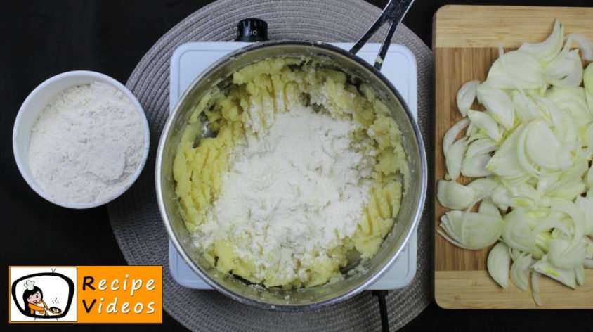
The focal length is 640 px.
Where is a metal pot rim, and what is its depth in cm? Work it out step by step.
Pixel: (197, 267)
Edges: (183, 257), (400, 94)
Span in the image = √((400 - 183)² + (257 - 94)²) = 271 px
Physical span ≈ 21.3 cm
Depth = focal length × physical span / span in the image = 640 × 21.3 / 271 = 50.3 cm
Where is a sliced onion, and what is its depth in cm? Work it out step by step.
Pixel: (499, 264)
Edges: (498, 243), (501, 286)
Span in the image = √((501 - 498)² + (286 - 243)²) = 43 px
Physical span ≈ 4.3 cm
Depth = focal length × physical span / span in the image = 640 × 4.3 / 43 = 64.0 cm
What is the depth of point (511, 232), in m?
0.620
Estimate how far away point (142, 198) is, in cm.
63.7
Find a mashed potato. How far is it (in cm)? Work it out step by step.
Pixel: (255, 119)
Edges: (179, 145), (405, 172)
Span in the image = √((405 - 179)² + (172 - 145)²) = 228 px
Physical span ≈ 19.6 cm
Depth = focal length × physical span / span in the image = 640 × 19.6 / 228 = 55.0 cm
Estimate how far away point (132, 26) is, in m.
0.658
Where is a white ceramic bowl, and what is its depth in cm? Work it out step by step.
Pixel: (41, 104)
Edges: (20, 110), (145, 160)
Span in the image = √((145 - 20)² + (160 - 110)²) = 135 px
Physical span ≈ 12.6 cm
Depth = focal length × physical span / span in the image = 640 × 12.6 / 135 = 59.7 cm
